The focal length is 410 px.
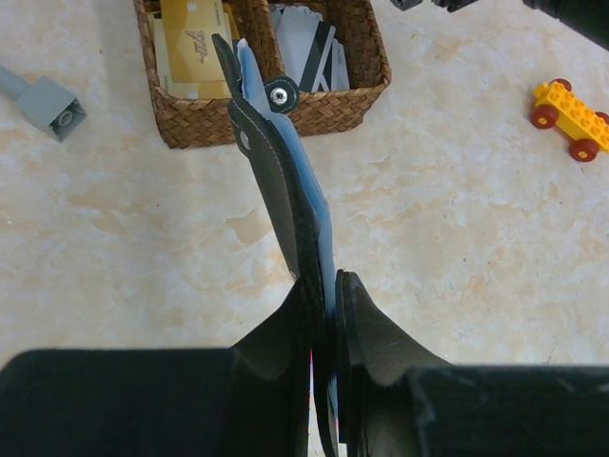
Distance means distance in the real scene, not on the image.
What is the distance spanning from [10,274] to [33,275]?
15mm

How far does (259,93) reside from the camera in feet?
0.433

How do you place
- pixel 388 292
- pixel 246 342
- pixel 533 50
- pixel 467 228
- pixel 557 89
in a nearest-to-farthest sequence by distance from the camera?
pixel 246 342, pixel 388 292, pixel 467 228, pixel 557 89, pixel 533 50

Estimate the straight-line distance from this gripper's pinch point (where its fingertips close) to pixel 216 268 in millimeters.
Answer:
220

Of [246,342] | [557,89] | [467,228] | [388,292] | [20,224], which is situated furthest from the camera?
[557,89]

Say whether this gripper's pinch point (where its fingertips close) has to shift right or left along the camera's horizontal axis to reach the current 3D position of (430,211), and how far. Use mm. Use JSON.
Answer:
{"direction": "right", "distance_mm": 119}

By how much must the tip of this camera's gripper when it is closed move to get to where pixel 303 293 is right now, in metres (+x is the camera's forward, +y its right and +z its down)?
(-0.030, -0.010, -0.001)

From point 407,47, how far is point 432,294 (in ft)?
0.901

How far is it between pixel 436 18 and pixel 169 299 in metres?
0.424

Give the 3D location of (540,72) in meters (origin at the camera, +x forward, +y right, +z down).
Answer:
(0.492, 0.295, -0.195)

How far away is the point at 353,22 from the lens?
15.06 inches

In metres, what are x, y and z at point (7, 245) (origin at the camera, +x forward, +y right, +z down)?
(0.321, -0.223, 0.013)

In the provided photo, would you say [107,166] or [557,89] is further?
[557,89]

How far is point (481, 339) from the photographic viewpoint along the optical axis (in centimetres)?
39.3

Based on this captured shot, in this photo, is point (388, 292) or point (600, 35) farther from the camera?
point (388, 292)

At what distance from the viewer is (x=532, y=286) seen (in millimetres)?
420

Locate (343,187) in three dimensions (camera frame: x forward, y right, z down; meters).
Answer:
(0.396, 0.039, -0.040)

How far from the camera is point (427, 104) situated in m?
0.441

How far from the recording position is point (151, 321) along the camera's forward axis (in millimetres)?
332

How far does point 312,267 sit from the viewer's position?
0.112 meters

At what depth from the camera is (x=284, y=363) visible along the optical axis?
75 millimetres

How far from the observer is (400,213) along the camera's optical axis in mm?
404

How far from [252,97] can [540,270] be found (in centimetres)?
41.0

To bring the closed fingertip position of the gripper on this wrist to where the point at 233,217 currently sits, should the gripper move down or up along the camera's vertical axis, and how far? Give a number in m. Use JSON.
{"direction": "up", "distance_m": 0.029}

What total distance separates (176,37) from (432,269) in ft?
1.047

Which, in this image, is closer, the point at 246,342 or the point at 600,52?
the point at 246,342

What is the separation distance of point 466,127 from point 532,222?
128 mm
